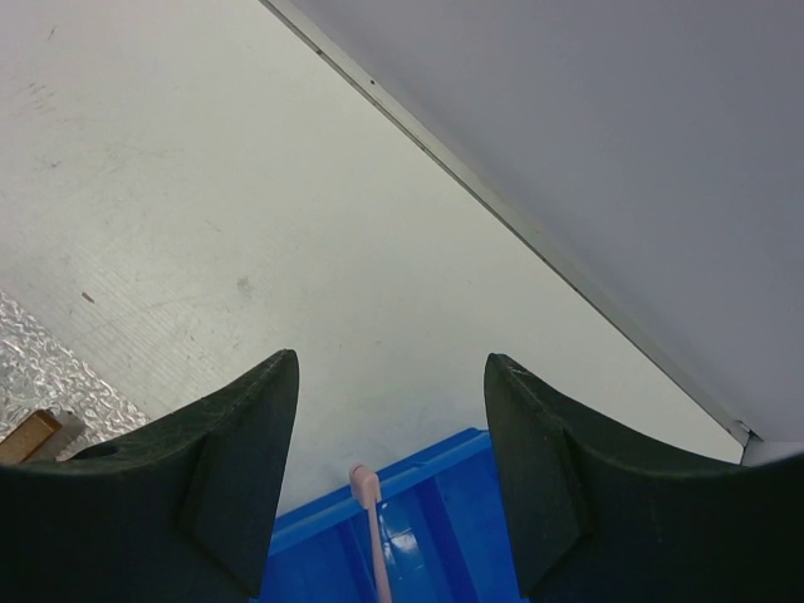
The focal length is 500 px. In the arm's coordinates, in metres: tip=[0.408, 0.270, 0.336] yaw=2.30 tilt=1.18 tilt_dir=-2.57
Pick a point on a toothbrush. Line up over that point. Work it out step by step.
Toothbrush: at (373, 534)
Spot straight below the gripper: (264, 416)
Offset right in the image ~ 0.080 m
Offset up in the image ~ -0.092 m
Image right, in the arm's axes = (cos(yaw), sin(yaw)) = (cos(2.30), sin(2.30)) = (-0.666, 0.746)
Image up, in the arm's axes = (-sin(yaw), cos(yaw)) = (-0.746, -0.666)
Move = offset right * image right + offset up * image up = 0.080 * (-0.666, 0.746) + (-0.092) * (-0.746, -0.666) = (0.015, 0.121) m
Target = tip + move = (0.408, 0.270) + (0.015, 0.121) = (0.423, 0.391) m
Length of the move = sqrt(0.015**2 + 0.121**2) = 0.122 m
Already lined up (within 0.02 m)? 0.122 >= 0.02, so no
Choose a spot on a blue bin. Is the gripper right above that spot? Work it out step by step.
Blue bin: at (440, 503)
Spot straight below the gripper: (264, 416)
Offset right in the image ~ 0.151 m
Offset up in the image ~ -0.074 m
Image right, in the arm's axes = (cos(yaw), sin(yaw)) = (cos(2.30), sin(2.30)) = (-0.666, 0.746)
Image up, in the arm's axes = (-sin(yaw), cos(yaw)) = (-0.746, -0.666)
Move = offset right * image right + offset up * image up = 0.151 * (-0.666, 0.746) + (-0.074) * (-0.746, -0.666) = (-0.045, 0.162) m
Target = tip + move = (0.408, 0.270) + (-0.045, 0.162) = (0.363, 0.432) m
Length of the move = sqrt((-0.045)**2 + 0.162**2) = 0.168 m
Lined up (within 0.02 m)? 0.168 >= 0.02, so no
